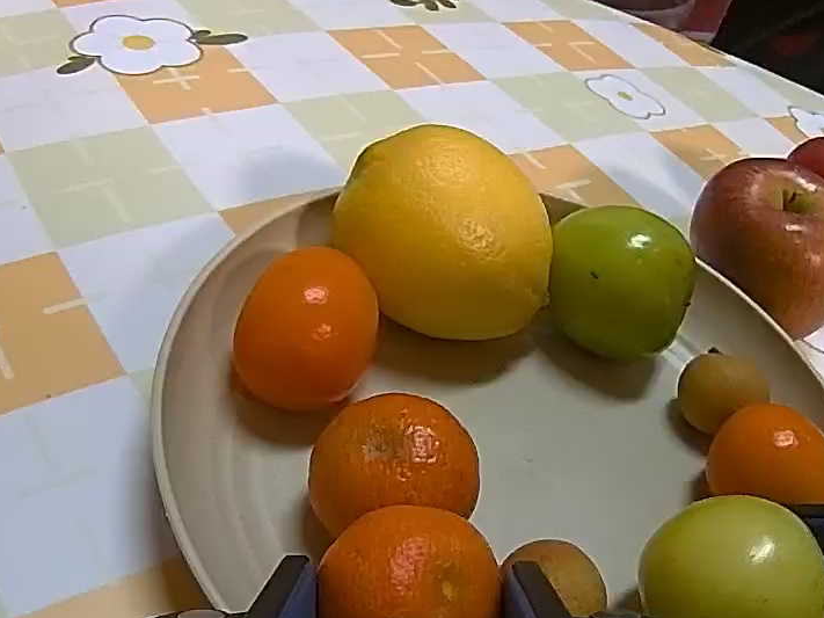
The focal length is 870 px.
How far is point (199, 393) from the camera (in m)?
0.206
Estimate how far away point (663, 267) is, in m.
0.242
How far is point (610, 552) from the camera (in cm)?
21.9
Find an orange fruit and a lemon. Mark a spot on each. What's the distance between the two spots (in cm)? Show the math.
Orange fruit: pixel (406, 582), depth: about 14.6 cm
Lemon: pixel (444, 226), depth: about 21.9 cm
Gap in the image plane: about 7.4 cm
Depth gap = 21.9 - 14.6 = 7.3 cm
Distance = sqrt(gap in the image plane^2 + depth gap^2) = sqrt(7.4^2 + 7.3^2) = 10.4 cm
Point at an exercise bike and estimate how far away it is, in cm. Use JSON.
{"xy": [817, 6], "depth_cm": 124.3}
